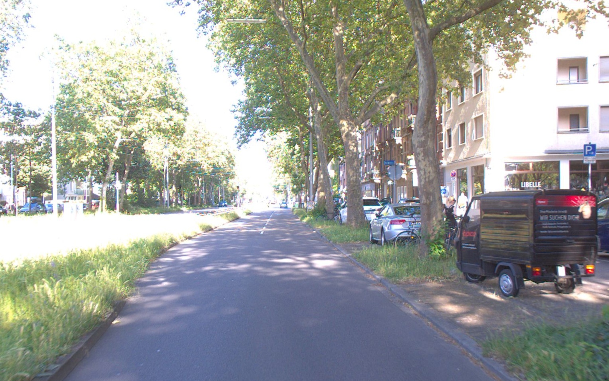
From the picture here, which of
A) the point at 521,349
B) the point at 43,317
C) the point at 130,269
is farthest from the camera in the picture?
the point at 130,269

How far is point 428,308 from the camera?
8.81 meters

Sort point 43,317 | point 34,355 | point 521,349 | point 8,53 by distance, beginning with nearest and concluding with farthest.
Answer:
point 34,355
point 521,349
point 43,317
point 8,53

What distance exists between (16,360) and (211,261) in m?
11.8

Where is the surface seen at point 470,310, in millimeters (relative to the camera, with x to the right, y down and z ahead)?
(2151, 1486, 8381)

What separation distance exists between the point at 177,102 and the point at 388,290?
204ft

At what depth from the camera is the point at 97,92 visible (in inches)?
2554

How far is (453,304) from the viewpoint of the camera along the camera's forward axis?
891 centimetres

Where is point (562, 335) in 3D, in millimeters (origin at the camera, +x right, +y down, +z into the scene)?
(2277, 1222, 5737)

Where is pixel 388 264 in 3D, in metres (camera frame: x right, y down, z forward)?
(1.70, 1.43, 13.08)

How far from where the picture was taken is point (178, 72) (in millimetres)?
76394

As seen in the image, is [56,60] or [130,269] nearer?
[130,269]

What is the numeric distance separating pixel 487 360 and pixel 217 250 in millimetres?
14524

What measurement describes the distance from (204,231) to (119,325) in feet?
77.7

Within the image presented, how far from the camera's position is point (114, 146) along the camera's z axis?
70027 mm

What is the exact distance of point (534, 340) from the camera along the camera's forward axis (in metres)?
5.82

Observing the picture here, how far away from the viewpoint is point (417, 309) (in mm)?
9116

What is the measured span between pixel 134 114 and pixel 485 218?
6617cm

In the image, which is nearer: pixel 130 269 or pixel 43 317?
pixel 43 317

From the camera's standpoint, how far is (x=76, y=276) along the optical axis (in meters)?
9.04

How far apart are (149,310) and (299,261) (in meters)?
8.09

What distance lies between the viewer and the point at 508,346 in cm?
607
